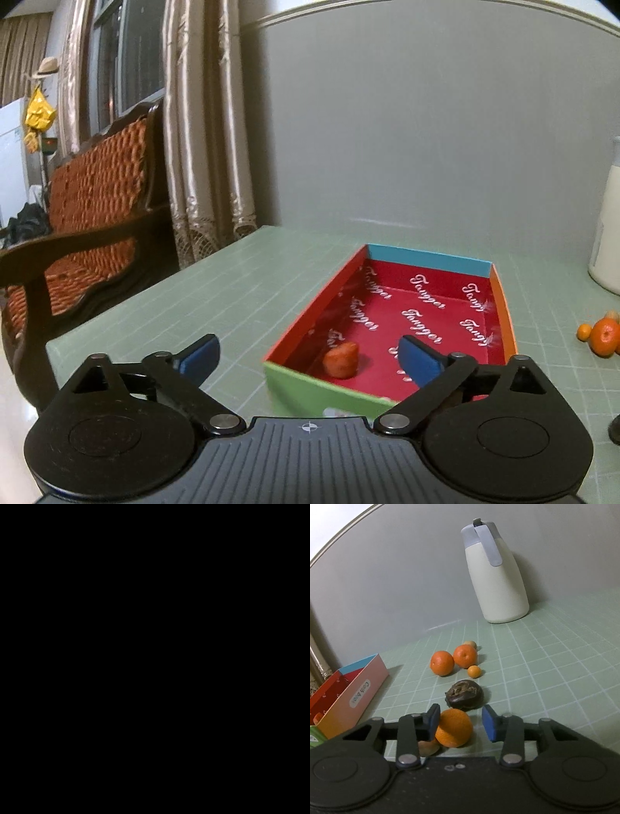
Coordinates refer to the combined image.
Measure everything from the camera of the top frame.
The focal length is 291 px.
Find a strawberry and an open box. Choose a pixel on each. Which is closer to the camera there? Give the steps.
Strawberry: pixel (341, 359), depth ≈ 23.1 cm
Open box: pixel (330, 392), depth ≈ 15.9 cm
Depths: 15.9 < 23.1
Closer: open box
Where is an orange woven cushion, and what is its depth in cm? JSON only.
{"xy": [97, 202], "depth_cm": 87.8}
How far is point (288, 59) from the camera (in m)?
0.57
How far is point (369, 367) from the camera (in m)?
0.25
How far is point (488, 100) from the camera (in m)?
0.41
